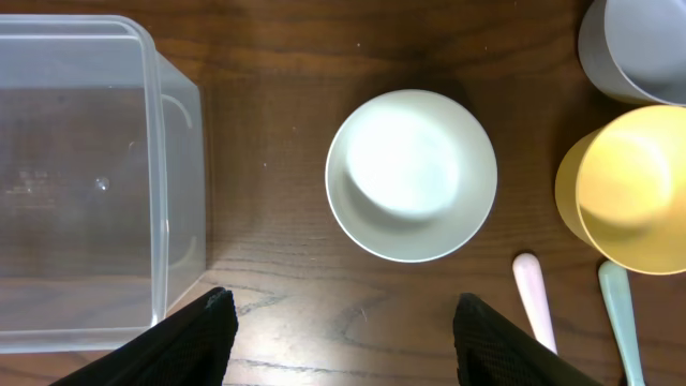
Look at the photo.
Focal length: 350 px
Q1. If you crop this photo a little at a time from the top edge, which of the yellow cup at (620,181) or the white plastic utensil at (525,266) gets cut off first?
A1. the yellow cup

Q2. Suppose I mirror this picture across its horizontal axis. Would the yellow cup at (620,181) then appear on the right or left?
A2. right

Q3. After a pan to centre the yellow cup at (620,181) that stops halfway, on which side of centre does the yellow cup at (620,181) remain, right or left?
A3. right

